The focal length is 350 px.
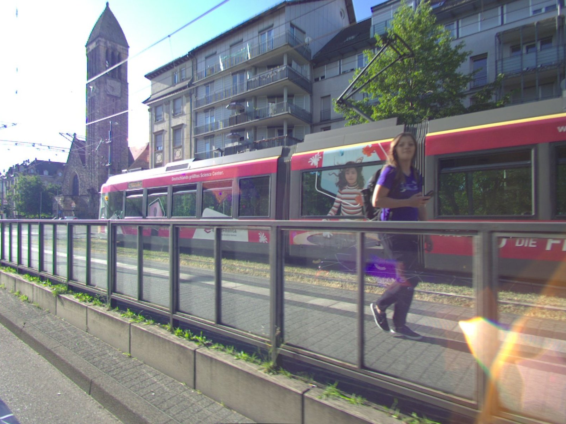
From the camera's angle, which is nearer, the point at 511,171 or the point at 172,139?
the point at 511,171

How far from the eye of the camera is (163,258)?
1120cm

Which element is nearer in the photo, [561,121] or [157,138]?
[561,121]

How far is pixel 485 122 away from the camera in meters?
6.98

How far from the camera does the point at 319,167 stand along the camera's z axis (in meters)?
8.91

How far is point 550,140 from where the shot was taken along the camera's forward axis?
246 inches

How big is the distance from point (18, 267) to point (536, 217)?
8166 millimetres

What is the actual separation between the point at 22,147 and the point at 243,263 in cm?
2066

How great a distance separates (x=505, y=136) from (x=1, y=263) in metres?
9.89

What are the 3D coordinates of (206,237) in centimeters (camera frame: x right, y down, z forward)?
(-255, 84, 1154)

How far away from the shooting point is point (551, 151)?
7.98m

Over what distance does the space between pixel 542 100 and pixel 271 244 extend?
21.3 feet

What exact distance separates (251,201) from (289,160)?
5.64ft

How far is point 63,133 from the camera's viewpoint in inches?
903

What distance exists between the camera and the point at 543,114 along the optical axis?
6.33 meters

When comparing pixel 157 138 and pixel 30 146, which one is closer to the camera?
pixel 30 146

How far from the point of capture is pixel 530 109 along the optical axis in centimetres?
657

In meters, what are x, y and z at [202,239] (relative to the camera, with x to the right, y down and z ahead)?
(-2.71, 0.89, 11.69)

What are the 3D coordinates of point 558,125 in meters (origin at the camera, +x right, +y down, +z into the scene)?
(4.48, -1.38, 6.12)

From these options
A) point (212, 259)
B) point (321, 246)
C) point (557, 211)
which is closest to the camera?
point (557, 211)

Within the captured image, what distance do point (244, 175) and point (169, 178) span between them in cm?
399

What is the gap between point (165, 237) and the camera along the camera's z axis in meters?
13.1

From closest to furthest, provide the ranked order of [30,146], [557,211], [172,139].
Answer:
1. [557,211]
2. [30,146]
3. [172,139]
